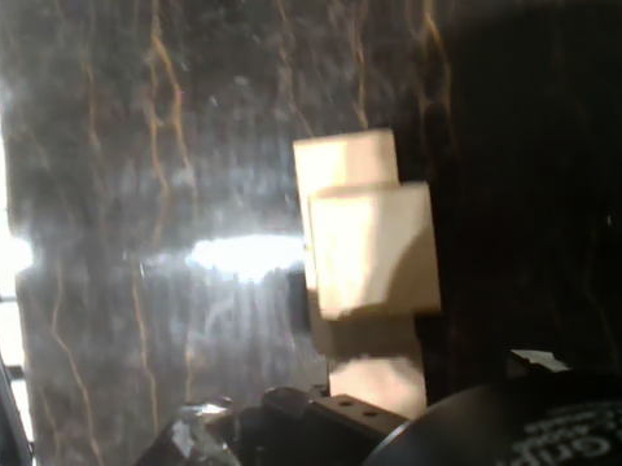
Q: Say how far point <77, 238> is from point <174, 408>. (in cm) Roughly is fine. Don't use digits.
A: eleven centimetres
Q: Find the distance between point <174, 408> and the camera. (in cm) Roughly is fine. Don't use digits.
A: thirty-three centimetres
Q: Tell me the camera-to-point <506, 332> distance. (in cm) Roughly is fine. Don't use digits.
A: thirty-two centimetres
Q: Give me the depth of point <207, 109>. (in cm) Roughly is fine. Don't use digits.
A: thirty-two centimetres
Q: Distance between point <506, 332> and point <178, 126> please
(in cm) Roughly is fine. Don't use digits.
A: twenty-one centimetres
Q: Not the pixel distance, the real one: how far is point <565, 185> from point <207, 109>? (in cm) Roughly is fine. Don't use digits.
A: twenty centimetres
